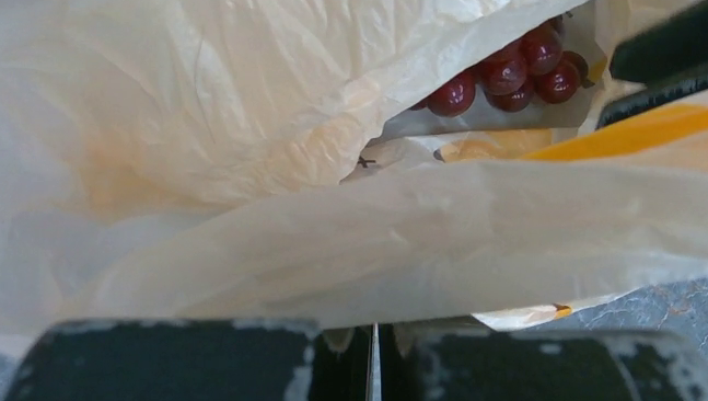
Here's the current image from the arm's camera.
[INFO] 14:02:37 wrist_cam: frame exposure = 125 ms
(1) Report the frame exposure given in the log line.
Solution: The log line gives a frame exposure of 125 ms.
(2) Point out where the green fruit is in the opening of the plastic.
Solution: The fruit visible in the opening is dark red, not green, and it sits near the top, right of the middle.
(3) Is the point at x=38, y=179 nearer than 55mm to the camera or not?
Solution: nope
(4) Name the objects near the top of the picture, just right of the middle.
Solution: Shiny red grapes
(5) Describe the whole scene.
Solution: A pale, translucent plastic bag with some orange-yellow parts fills most of the view, and a cluster of round, dark red fruit shows through its opening. Dark, worn gripper parts are at the bottom edge, and more dark pieces reach in at the upper right. A bluish-grey mottled surface is visible at the lower right.
